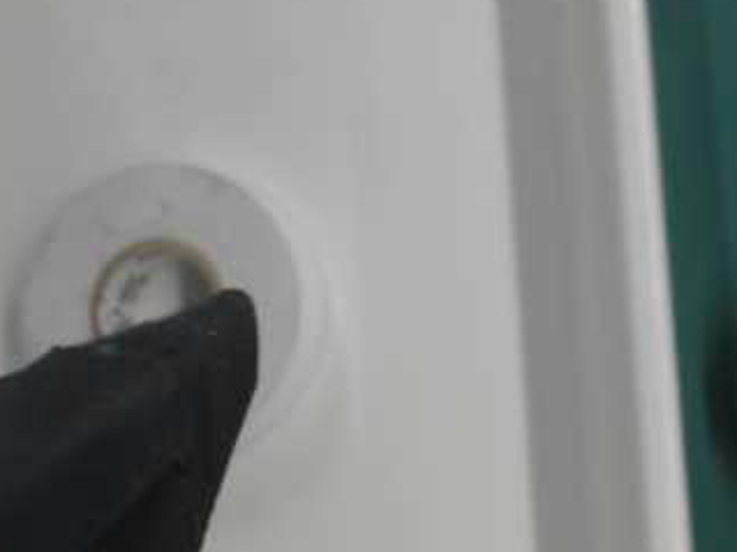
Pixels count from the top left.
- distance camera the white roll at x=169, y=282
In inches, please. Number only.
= 15.0
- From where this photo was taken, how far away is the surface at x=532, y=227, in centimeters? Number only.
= 37.7
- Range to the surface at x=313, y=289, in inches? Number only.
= 14.8
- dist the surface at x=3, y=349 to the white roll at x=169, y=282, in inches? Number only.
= 2.3
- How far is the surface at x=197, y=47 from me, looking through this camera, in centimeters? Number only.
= 40.4
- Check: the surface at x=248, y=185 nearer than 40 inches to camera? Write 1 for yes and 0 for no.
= 1
